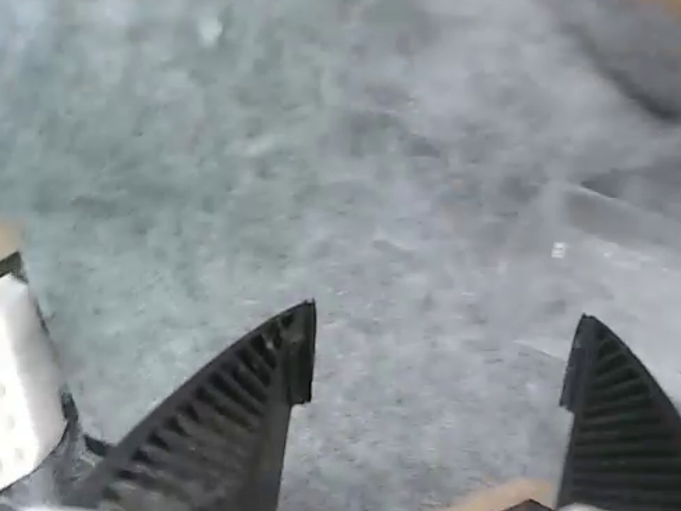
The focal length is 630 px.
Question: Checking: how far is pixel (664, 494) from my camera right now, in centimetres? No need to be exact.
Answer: approximately 8 centimetres

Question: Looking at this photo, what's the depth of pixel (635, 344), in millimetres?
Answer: approximately 178 millimetres

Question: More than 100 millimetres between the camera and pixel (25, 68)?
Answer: yes

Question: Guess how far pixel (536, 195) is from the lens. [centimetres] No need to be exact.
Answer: approximately 17 centimetres

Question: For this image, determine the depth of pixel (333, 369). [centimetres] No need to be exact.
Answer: approximately 19 centimetres

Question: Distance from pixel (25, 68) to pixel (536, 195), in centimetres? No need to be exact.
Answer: approximately 14 centimetres

